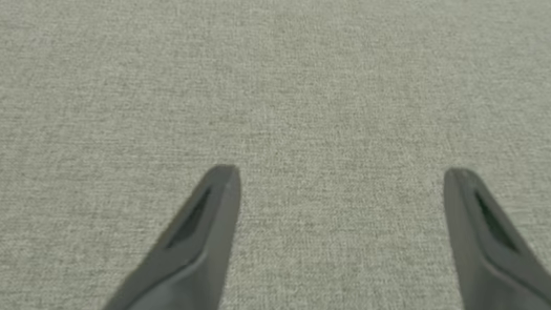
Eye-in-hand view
[request] What distance separates the spot at (0, 233) from the camera? Give it in centimetres. Round it.
[reply] 17 centimeters
[request] I need to know: is the spot at (334, 208) over 10 centimeters from the camera?
[reply] Yes
[request] In terms of distance to the camera, which is greater: the spot at (305, 144) or the spot at (339, 281)?
[reply] The spot at (305, 144)
